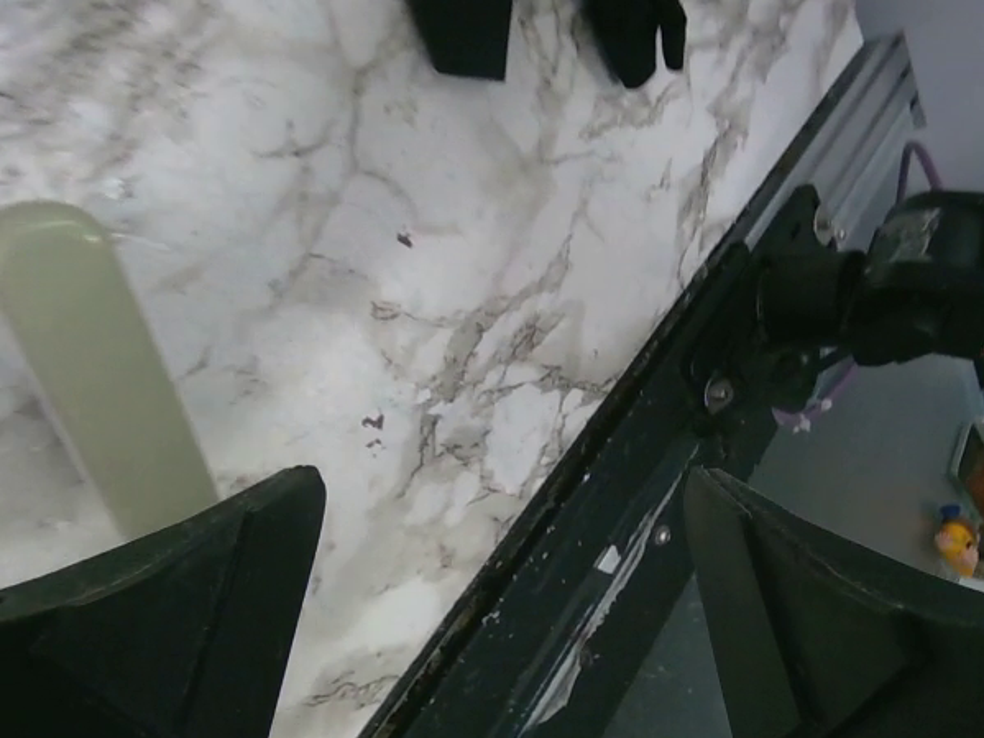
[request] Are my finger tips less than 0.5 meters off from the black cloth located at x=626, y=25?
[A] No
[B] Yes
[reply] B
